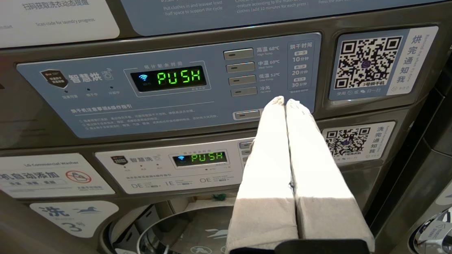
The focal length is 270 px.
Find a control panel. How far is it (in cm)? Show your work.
Location: (170, 77)
Edge pixels: (47, 102), (317, 73)
Size in the image = sqrt((317 - 47)**2 + (102 - 73)**2) = 272 px
True size ~ 27.8 cm
Distance = focal length * true size / size in the image = 270 * 27.8 / 272 = 27.6 cm
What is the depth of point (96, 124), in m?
0.298
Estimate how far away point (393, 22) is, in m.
0.248
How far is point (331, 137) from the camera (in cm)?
36.7
